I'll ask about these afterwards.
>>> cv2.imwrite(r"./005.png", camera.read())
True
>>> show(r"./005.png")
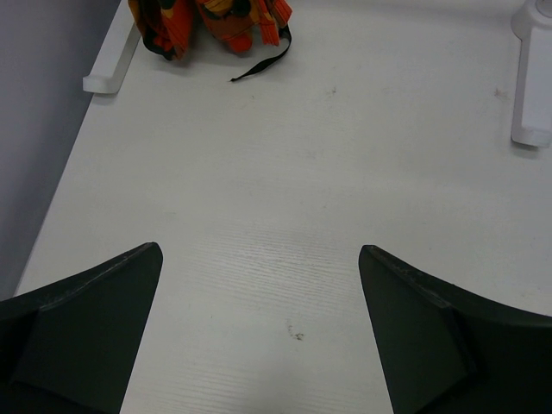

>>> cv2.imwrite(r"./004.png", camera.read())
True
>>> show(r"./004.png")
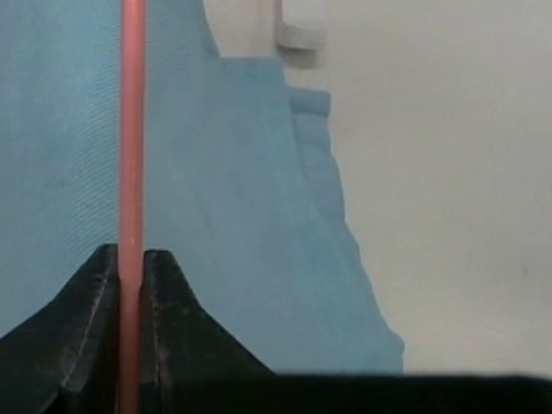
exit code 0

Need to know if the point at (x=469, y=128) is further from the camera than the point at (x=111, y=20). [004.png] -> Yes
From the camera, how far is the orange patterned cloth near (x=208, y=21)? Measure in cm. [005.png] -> I'd estimate 36.2 cm.
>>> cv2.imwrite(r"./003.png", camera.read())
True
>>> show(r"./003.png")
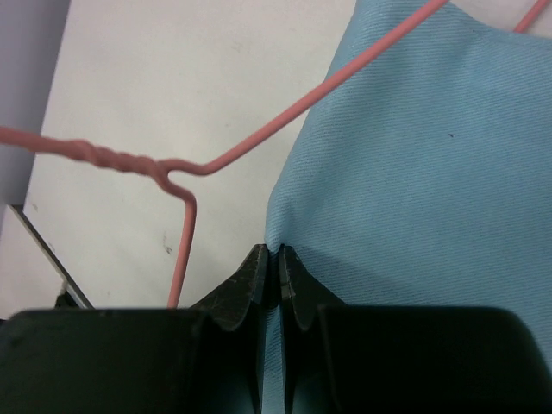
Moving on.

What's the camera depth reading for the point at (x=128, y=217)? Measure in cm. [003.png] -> It's 35.0 cm away.
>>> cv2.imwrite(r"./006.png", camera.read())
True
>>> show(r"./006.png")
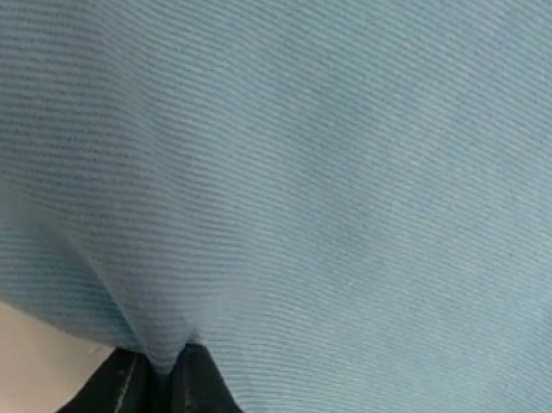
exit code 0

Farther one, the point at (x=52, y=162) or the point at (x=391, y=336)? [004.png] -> The point at (x=391, y=336), it's more distant.
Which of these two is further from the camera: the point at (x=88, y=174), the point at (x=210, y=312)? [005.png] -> The point at (x=88, y=174) is more distant.
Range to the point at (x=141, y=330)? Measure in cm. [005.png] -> Approximately 12.9 cm.
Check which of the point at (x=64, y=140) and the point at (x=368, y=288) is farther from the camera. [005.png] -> The point at (x=64, y=140), I'd say.
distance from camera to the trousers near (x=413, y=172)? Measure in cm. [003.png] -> Depth: 14.3 cm.
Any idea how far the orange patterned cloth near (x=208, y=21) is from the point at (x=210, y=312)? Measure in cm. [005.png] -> Around 30.6 cm, point to point.
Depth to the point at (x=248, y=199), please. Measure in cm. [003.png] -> Roughly 26.6 cm from the viewpoint.
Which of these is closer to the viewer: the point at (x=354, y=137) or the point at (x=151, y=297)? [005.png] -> The point at (x=151, y=297) is closer to the camera.
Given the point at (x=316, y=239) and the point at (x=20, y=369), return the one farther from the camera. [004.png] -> Probably the point at (x=316, y=239).
